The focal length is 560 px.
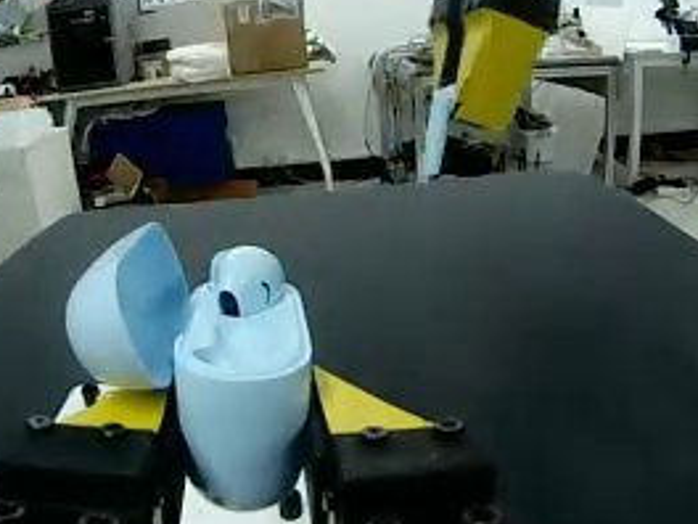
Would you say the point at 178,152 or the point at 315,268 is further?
the point at 178,152

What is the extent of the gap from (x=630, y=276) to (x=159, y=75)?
8.428ft

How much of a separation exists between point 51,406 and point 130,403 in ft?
0.869

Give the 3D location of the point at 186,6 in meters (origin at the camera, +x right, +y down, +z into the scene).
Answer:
(-0.871, -1.391, 2.731)

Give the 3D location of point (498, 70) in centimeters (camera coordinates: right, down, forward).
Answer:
(4.8, -5.8, 16.3)

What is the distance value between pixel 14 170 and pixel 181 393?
2200mm

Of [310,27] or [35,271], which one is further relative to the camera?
[310,27]

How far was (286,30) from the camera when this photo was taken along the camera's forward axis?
2.266 metres

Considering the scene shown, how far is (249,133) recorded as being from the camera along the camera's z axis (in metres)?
3.037

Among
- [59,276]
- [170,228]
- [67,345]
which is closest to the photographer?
[67,345]

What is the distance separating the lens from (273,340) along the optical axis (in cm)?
10.2

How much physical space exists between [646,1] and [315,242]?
10.699ft

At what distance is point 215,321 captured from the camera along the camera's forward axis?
10.3 cm

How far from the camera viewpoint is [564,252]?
18.91 inches

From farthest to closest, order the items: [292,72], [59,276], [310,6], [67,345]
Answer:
1. [310,6]
2. [292,72]
3. [59,276]
4. [67,345]

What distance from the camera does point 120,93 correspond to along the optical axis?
2353 millimetres

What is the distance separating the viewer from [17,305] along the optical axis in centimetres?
42.8

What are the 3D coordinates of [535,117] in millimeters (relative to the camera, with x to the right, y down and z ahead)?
(1035, -739, 2857)

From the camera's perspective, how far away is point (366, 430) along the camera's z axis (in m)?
0.092

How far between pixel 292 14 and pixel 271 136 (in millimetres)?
914

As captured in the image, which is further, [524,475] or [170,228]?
[170,228]

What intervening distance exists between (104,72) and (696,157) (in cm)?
358.4

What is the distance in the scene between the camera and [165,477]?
0.089 metres
